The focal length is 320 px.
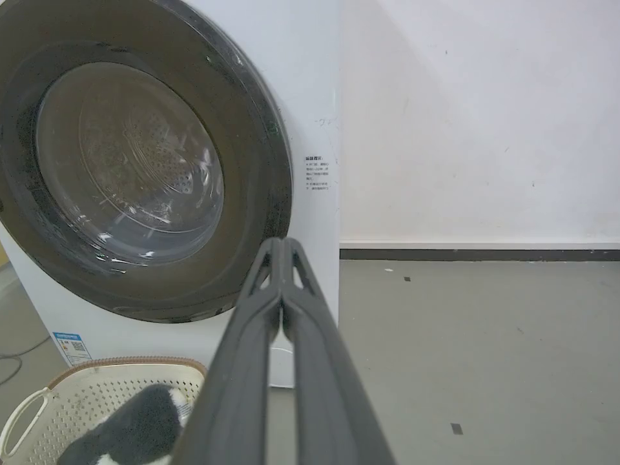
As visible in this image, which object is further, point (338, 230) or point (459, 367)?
point (459, 367)

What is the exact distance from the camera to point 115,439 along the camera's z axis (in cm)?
44.6

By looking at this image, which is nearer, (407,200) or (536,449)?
(536,449)

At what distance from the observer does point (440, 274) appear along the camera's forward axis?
101.5 centimetres

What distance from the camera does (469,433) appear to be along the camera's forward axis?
0.591 metres

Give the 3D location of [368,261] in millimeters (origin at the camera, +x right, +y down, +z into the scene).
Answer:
(193, 97, 1092)

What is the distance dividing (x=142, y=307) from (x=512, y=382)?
74.2cm

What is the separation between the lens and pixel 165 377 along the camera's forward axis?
0.549m

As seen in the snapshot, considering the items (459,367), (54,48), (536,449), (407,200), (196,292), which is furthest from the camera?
(407,200)

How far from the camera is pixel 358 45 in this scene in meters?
0.758

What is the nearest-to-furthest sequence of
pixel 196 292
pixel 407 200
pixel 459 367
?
pixel 196 292, pixel 459 367, pixel 407 200

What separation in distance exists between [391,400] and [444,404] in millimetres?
100

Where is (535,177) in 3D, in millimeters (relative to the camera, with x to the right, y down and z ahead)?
(612, -149, 915)

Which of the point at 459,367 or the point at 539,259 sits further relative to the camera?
the point at 539,259

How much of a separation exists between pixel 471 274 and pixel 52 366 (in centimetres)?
118.7

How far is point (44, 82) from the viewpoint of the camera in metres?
0.375

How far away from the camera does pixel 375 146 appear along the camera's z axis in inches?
34.66

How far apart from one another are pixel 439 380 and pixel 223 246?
1.784 feet

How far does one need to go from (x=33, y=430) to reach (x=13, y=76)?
20.95 inches

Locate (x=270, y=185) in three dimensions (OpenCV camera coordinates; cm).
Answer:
(-4.9, -5.8, 38.7)

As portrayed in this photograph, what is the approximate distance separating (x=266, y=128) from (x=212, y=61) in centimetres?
9.1

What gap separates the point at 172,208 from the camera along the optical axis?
0.506 m

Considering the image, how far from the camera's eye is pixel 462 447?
568 millimetres
